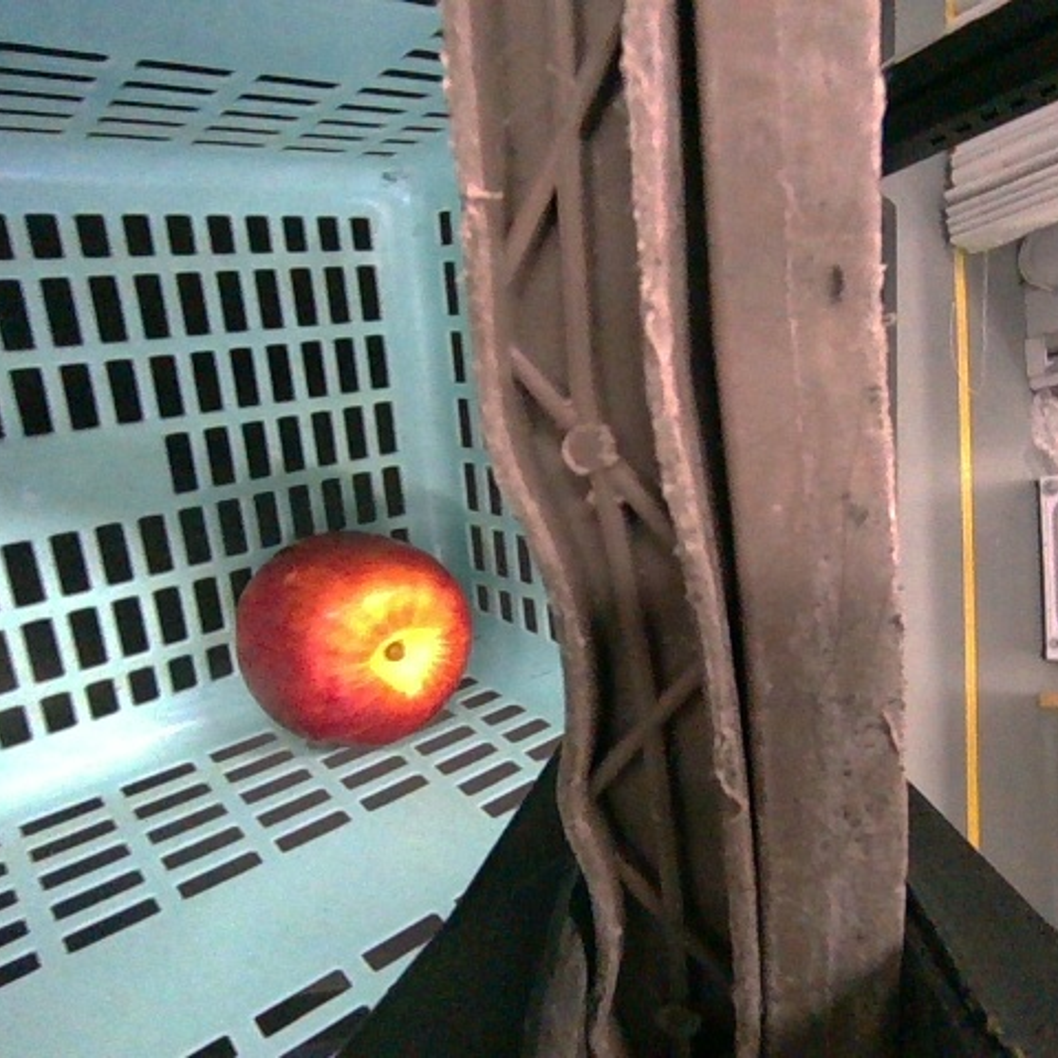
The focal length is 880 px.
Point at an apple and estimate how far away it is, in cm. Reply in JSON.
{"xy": [353, 633], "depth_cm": 28.5}
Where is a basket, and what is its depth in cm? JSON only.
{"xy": [197, 342], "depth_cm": 29.4}
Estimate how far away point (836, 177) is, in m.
0.07
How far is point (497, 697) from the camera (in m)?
0.34
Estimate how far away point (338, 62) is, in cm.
22.7
